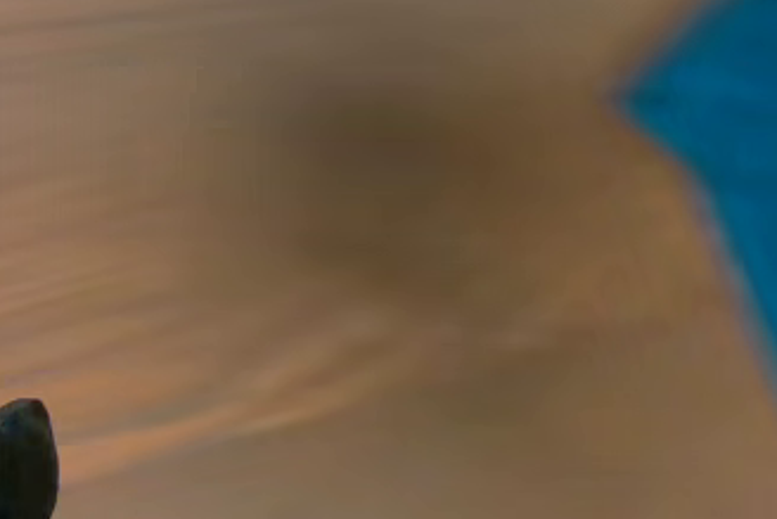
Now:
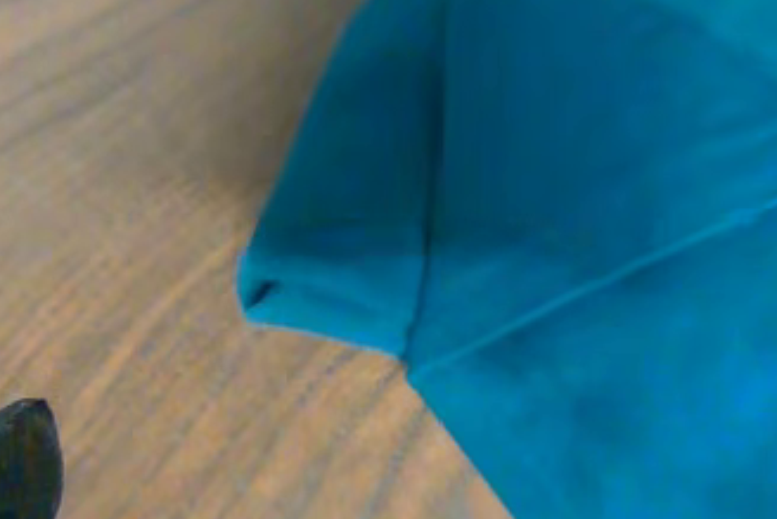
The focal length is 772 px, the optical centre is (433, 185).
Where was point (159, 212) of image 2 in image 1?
[545, 40]
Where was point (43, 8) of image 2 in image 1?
out of view
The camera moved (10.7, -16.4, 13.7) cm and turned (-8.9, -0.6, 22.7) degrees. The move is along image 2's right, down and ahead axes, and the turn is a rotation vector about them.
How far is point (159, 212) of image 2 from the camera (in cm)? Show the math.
Same point in image 1: (545, 40)
Lens distortion: small
Without the rotation = (545, 40) rotated by (8.9, 0.6, -22.7) degrees = (466, -122)
Shift in y = -122 - 212 = -334 px
Pixels from centre = -122 - 185 = -307 px
Depth = (focal length * move down - pixels from centre * move ahead) / shift = (772 * (-16.4) - (-307) * 13.7) / (-334) = (-12660.8 - (-4205.9)) / (-334) = -8454.9 / (-334) = 25.3 cm
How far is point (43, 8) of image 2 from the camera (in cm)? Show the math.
Same point in image 1: out of view, so can't triangulate
Depth by eye: about 27.5 cm
